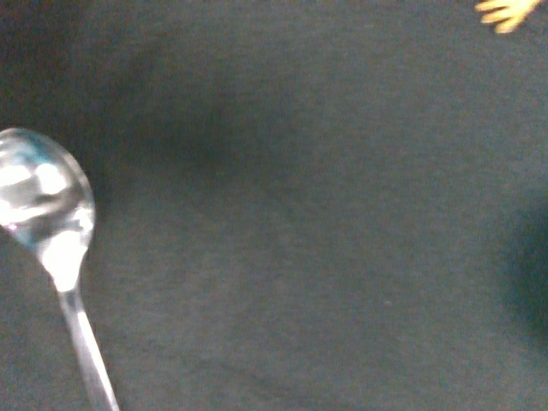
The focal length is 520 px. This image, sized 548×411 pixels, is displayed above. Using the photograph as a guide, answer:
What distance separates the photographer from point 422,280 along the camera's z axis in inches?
8.78

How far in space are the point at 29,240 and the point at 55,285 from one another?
0.02 metres

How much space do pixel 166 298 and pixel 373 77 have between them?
130 mm

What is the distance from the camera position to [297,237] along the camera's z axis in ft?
0.73

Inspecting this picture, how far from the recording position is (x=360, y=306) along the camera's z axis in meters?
0.22

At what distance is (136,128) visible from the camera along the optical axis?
22.5 cm

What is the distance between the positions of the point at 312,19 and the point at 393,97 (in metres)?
0.05

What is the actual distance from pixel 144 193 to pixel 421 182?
119 millimetres

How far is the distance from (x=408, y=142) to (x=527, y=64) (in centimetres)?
5.9

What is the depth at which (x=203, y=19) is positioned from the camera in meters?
0.22

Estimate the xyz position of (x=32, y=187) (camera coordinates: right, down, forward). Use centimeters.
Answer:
(-9.4, -0.7, 20.4)

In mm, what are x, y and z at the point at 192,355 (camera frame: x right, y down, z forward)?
(-36, 64, 225)

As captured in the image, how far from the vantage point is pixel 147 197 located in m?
0.23

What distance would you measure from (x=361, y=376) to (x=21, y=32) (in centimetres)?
20.7

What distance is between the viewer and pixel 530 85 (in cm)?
22.1

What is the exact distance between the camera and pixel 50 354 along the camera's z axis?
22.6cm

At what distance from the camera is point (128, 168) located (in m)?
0.23

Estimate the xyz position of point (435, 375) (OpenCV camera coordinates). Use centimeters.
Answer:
(6.8, 7.2, 22.3)
